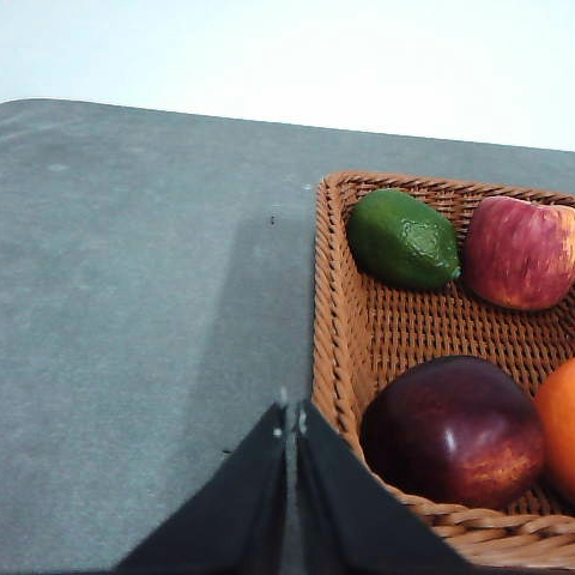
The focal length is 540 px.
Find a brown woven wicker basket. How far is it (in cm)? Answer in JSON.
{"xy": [375, 330], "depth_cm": 33.2}
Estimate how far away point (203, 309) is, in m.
0.352
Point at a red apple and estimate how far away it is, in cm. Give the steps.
Pixel: (525, 248)
Edge pixels: (514, 308), (530, 204)
Size in the image = √((530 - 514)² + (308 - 204)²) = 105 px
Physical size ≈ 6.4 cm
Depth = focal length · physical size / size in the image = 540 · 6.4 / 105 = 32.9 cm
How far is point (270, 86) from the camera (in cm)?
68.5
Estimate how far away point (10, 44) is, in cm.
66.8
